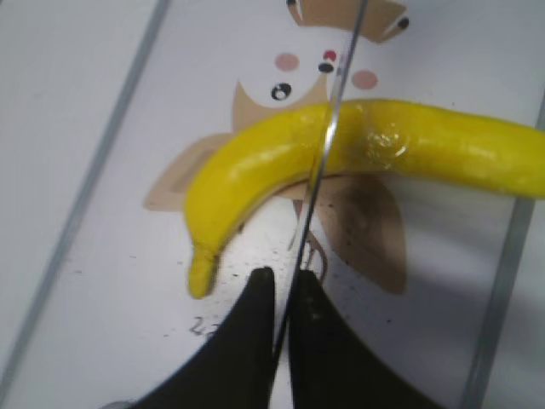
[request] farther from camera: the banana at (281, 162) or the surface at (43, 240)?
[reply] the surface at (43, 240)
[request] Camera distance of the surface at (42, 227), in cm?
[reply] 24.2 centimetres
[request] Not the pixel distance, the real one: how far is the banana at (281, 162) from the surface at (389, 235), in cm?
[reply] 6.6 centimetres
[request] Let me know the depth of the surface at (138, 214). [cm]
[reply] 22.9 centimetres
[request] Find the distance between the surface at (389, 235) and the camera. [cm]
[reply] 20.5 centimetres
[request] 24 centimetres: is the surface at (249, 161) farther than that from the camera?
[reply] no
